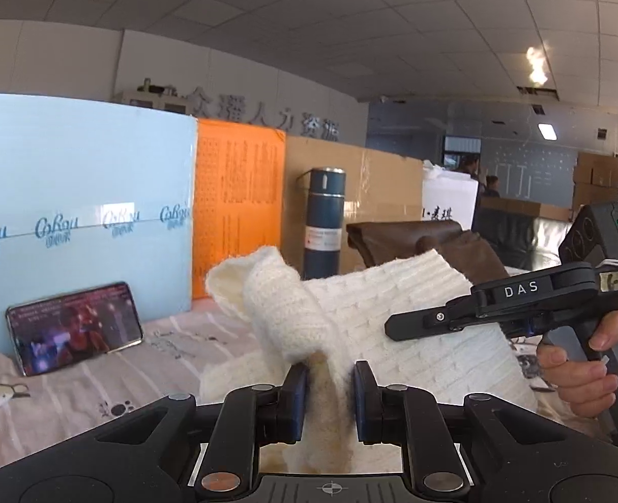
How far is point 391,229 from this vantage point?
0.59 metres

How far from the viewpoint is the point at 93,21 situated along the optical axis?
116.22 inches

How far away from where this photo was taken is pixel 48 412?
0.23 m

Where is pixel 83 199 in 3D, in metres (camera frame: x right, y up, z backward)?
(-0.247, 0.060, -0.362)

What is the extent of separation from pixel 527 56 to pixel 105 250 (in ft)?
14.03

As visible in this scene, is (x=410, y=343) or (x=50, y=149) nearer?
(x=410, y=343)

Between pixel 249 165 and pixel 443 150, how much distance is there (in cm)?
588.6

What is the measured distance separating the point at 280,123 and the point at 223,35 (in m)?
1.64

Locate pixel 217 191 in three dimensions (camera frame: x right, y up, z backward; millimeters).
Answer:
(-148, 97, -597)

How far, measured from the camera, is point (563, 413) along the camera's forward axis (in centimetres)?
27.0

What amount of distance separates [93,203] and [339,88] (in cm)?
594.3

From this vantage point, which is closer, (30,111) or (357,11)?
(30,111)

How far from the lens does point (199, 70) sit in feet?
13.38

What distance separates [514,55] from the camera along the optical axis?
10.706ft

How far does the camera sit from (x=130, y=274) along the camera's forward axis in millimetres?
431

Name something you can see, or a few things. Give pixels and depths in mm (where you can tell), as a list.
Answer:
- phone [76,328]: 345 mm
- blue flask [324,218]: 663 mm
- striped bed sheet [77,386]: 274 mm
- light blue board [53,183]: 326 mm
- cream knitted sweater [383,314]
- orange board [238,202]: 624 mm

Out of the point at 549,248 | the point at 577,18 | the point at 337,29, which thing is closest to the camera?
the point at 549,248

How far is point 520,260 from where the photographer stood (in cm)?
179.6
